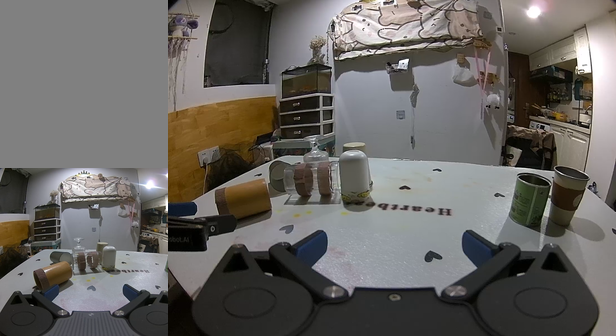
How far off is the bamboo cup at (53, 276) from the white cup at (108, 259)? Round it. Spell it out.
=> Twenty-four centimetres
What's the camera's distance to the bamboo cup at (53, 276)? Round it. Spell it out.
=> Twenty-seven centimetres
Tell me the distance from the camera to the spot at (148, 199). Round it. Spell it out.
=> Two hundred twenty-one centimetres
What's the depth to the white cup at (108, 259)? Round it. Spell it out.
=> Forty-one centimetres
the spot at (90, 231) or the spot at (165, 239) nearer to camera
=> The spot at (90, 231)
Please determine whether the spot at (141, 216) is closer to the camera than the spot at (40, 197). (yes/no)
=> No
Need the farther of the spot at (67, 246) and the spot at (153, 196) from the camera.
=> The spot at (153, 196)
